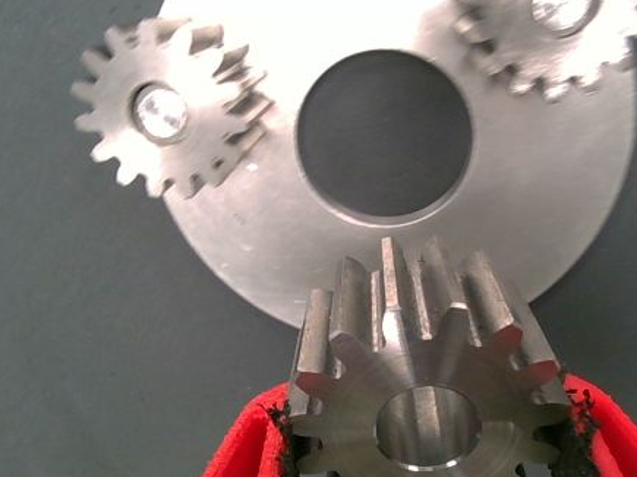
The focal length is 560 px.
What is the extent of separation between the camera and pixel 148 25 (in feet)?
0.42

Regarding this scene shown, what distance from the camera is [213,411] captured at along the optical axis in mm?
216

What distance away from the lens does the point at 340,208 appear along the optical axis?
0.560 ft

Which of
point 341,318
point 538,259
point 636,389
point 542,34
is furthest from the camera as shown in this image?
point 636,389

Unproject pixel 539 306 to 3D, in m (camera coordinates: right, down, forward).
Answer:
(0.073, 0.023, 0.179)

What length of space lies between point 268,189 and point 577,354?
0.12 meters

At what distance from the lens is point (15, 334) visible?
0.21 meters

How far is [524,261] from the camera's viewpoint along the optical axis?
166mm

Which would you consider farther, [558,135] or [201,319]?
[201,319]

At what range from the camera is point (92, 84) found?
0.14 metres

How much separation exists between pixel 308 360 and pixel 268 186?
94 millimetres

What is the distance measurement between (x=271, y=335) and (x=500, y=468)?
12.4cm

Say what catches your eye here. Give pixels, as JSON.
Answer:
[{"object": "smaller gear", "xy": [423, 397]}]

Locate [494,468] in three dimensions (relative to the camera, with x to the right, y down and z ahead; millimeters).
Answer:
(26, 35, 82)

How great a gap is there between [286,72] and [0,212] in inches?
4.23

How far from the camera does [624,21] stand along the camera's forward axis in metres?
0.11

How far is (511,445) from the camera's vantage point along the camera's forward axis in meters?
0.08

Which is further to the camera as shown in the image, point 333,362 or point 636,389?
point 636,389
